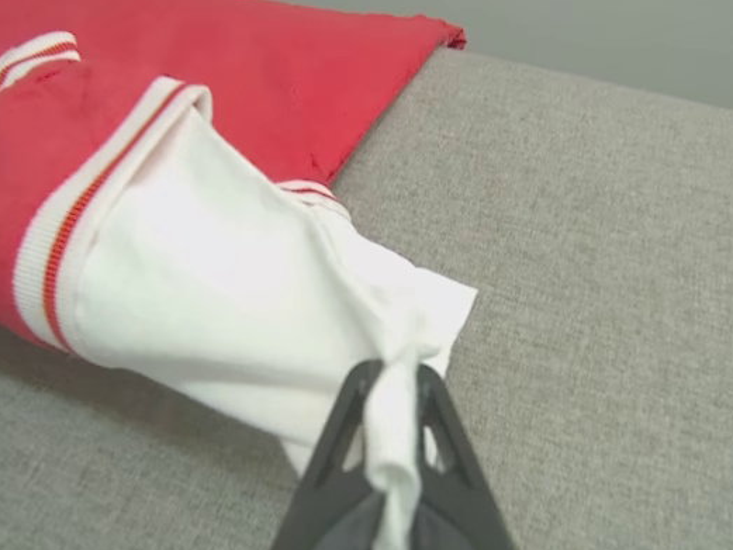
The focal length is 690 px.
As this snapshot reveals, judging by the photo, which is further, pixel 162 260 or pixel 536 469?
pixel 536 469

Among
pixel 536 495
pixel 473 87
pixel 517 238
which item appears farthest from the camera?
pixel 473 87

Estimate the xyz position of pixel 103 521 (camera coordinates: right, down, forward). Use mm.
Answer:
(-66, 62, 170)

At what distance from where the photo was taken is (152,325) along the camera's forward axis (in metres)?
0.137

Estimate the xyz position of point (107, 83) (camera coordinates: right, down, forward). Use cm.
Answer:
(-6.1, -4.5, 16.5)

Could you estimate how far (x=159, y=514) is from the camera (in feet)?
0.561

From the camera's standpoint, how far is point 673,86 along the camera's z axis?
54.6cm

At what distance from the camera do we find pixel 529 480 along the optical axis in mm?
180

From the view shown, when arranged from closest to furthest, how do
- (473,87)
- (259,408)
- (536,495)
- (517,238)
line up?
(259,408)
(536,495)
(517,238)
(473,87)

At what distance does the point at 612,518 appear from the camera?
17.4 centimetres

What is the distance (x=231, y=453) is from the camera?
0.598 feet

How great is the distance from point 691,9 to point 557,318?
0.391 meters

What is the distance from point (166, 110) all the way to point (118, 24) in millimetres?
182

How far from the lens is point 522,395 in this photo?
197 millimetres

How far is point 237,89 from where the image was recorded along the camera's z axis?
27.4cm

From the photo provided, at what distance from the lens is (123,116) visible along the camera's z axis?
15.5cm

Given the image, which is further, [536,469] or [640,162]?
[640,162]

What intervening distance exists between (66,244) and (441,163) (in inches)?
6.37

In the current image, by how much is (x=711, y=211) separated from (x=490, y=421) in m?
0.134

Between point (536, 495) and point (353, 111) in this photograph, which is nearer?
point (536, 495)

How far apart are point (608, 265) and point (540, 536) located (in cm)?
10.3

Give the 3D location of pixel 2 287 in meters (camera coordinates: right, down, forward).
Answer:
(-0.078, 0.003, 0.147)

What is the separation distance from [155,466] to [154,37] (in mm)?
195
